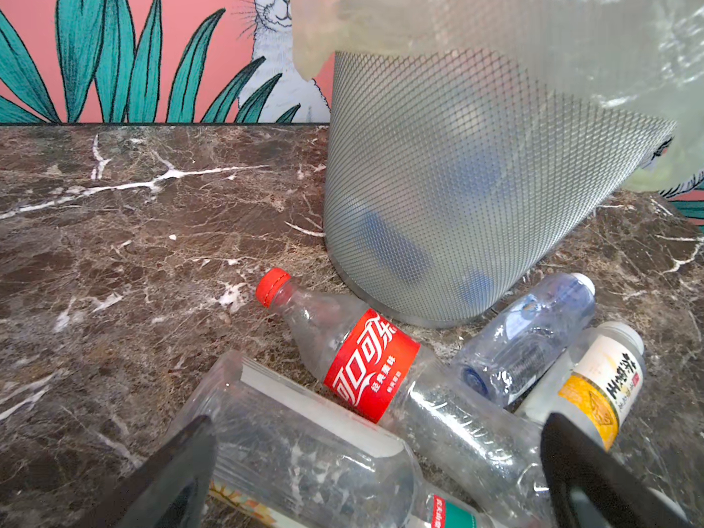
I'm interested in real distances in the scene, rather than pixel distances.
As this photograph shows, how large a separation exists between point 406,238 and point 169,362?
0.196m

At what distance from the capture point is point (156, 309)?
289mm

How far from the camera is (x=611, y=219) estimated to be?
47.7cm

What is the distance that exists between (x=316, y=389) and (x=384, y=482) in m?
0.097

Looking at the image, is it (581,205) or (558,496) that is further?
(581,205)

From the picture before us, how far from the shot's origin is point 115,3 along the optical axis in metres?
0.350

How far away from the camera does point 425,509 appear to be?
19.4cm

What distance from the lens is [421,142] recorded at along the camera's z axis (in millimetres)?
187

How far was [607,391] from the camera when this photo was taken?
24.6 centimetres

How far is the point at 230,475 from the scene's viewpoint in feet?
0.600

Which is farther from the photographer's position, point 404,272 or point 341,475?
point 404,272

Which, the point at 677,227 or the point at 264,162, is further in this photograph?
the point at 677,227

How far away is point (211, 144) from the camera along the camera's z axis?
1.356 ft

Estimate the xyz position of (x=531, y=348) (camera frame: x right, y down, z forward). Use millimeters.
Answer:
(145, 62, 265)

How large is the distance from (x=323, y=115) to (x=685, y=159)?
0.444m

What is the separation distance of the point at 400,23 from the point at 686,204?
74.0cm

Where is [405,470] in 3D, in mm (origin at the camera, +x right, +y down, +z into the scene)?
(31, 108, 197)
